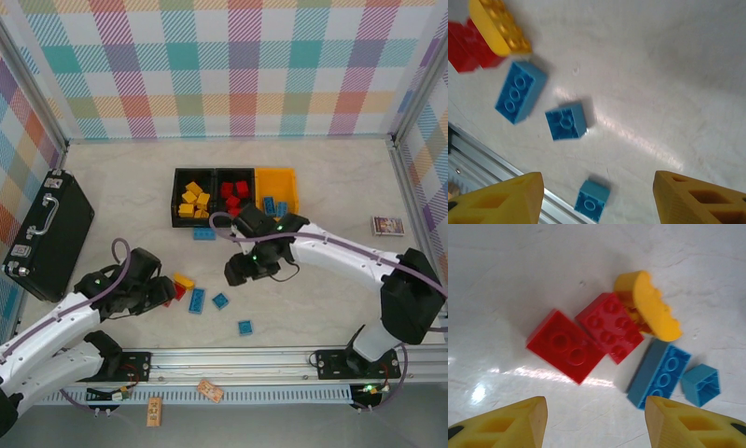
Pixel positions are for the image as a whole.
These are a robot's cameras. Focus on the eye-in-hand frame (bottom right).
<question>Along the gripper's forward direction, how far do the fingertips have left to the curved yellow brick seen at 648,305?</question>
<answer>2.3 inches.</answer>
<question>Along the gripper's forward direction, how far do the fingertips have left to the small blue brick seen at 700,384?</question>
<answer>3.4 inches.</answer>
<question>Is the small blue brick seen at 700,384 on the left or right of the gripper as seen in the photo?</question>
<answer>Right.</answer>
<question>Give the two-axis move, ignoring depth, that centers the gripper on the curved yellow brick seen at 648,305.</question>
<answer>Right: 1.5 inches, up: 1.4 inches.</answer>
